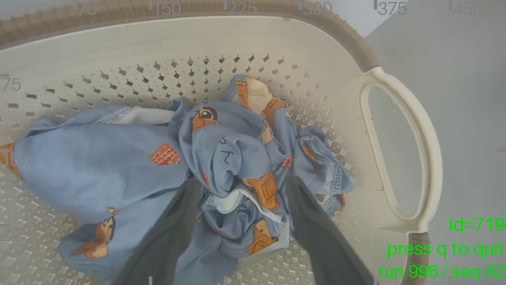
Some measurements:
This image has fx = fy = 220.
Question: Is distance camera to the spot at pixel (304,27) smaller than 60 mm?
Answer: nope

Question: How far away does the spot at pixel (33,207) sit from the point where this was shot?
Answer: 163 mm

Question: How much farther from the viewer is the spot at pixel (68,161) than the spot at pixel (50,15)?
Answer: 34 mm

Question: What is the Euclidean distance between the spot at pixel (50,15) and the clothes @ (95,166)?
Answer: 94 mm

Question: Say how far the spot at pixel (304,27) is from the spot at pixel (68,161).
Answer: 181 mm

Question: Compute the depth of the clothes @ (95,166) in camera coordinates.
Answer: 152 mm

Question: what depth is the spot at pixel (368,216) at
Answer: 168 mm

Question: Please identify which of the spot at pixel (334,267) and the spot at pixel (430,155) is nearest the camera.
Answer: the spot at pixel (334,267)

